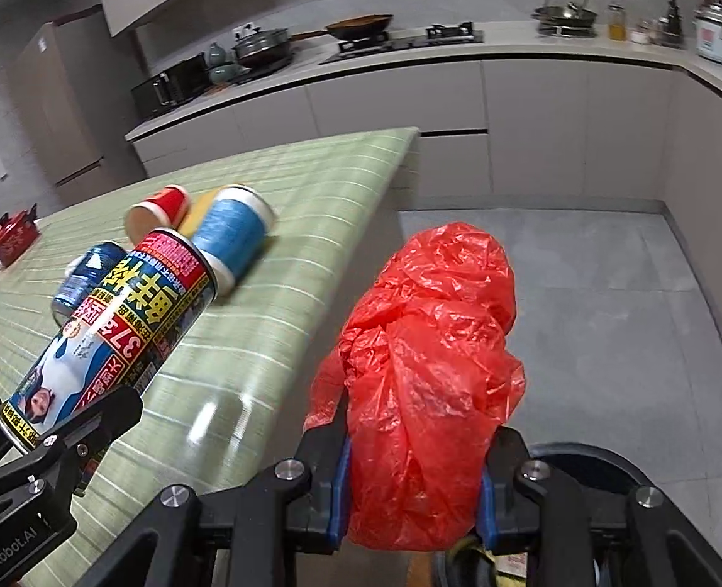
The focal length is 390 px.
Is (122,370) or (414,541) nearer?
(414,541)

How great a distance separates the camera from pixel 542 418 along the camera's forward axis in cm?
99.8

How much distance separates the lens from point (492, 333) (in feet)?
0.33

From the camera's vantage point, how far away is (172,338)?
0.546 feet

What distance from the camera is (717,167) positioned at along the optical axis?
2.737 feet

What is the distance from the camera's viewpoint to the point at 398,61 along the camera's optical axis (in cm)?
138.4

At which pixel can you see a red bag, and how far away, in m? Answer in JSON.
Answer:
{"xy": [424, 379], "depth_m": 0.089}

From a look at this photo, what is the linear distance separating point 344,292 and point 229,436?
0.18 metres

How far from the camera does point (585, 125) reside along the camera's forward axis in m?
1.29

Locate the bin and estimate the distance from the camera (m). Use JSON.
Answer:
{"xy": [612, 467], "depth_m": 0.299}

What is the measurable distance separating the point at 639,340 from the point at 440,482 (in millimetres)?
1346

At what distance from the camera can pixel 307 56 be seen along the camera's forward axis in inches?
71.12

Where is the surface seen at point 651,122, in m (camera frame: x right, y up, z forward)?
(1.190, 0.730, 1.153)

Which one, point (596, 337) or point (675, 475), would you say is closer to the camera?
point (675, 475)

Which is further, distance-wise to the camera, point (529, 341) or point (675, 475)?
point (529, 341)

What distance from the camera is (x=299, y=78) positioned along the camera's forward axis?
5.054ft

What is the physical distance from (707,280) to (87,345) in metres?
1.65

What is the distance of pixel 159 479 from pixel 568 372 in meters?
1.18

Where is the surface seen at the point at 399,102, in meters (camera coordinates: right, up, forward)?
(0.145, 0.814, 1.497)
